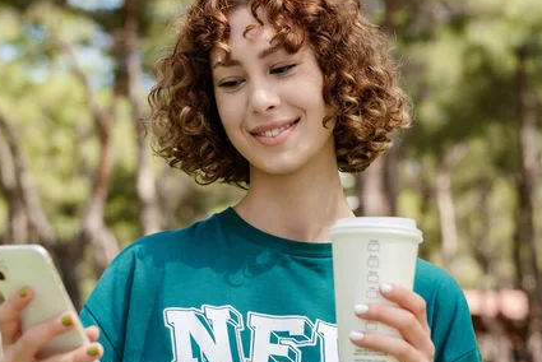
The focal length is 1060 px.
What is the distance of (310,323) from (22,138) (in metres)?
25.0

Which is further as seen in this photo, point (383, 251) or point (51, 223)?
point (51, 223)

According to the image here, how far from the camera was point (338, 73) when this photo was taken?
85.1 inches

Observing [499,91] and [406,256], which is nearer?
[406,256]

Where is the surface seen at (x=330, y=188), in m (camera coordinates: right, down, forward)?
(0.12, 0.01, 2.20)

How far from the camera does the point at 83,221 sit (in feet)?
64.1

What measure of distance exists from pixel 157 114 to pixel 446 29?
14.3 meters

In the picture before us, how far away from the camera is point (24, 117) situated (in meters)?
25.4

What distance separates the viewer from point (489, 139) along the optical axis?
23.4 metres

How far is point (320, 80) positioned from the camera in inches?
84.1

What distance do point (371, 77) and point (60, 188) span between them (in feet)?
91.3

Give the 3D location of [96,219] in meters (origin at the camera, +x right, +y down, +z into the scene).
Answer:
(-3.20, 0.71, 19.46)

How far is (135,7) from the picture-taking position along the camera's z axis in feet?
58.3

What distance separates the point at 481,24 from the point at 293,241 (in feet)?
47.2

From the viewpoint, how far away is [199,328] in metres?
1.93

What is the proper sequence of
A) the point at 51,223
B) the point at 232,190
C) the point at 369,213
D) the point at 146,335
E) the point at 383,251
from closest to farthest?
the point at 383,251 < the point at 146,335 < the point at 369,213 < the point at 232,190 < the point at 51,223

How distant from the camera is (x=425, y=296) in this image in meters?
2.01

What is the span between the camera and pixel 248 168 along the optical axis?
238cm

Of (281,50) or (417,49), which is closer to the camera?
(281,50)

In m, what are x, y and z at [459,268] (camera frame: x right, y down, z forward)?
(7.46, 3.45, 41.78)

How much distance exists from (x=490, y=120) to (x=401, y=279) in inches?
742

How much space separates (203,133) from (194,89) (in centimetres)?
10

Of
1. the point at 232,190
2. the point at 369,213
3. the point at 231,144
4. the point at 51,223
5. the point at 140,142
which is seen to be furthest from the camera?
the point at 51,223
